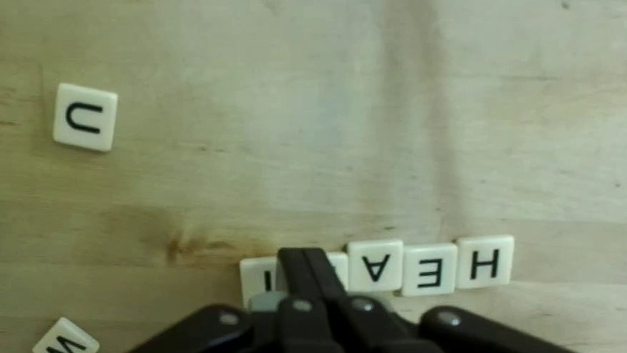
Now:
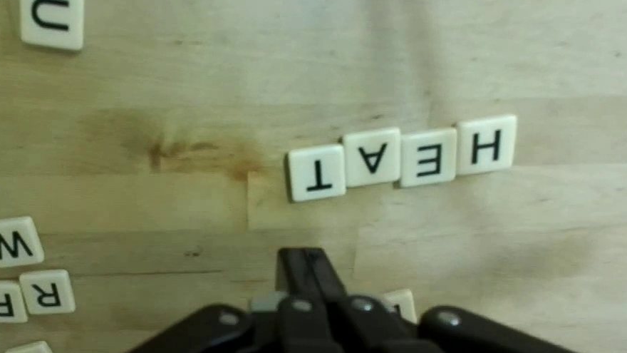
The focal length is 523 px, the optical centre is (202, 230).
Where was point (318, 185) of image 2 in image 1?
hidden
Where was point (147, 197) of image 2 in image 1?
[160, 290]
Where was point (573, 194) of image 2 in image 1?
[575, 310]
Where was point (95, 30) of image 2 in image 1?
[124, 134]
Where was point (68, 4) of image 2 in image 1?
[101, 110]
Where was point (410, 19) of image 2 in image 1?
[424, 142]
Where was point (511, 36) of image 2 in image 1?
[519, 163]
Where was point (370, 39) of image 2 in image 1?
[386, 158]
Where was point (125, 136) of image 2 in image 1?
[144, 231]
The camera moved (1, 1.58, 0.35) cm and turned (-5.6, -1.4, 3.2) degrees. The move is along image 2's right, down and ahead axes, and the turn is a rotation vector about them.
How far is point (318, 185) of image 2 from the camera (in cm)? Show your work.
Same point in image 1: hidden, so can't triangulate
Estimated depth ≈ 18.3 cm
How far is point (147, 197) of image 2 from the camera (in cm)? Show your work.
Same point in image 1: (160, 290)
Lens distortion: small
With the camera's turn undone = (160, 290) rotated by (5.6, 1.4, -3.2) degrees = (175, 240)
Disparity in y = 240 - 197 = 43 px
Pixels from centre = 240 - 230 = 10 px
Depth = (focal length · move down - pixels from centre · move ahead) / disparity = (523 · 1.58 - 10 · 0.35) / 43 = (826.34 - 3.5) / 43 = 822.84 / 43 = 19.1 cm
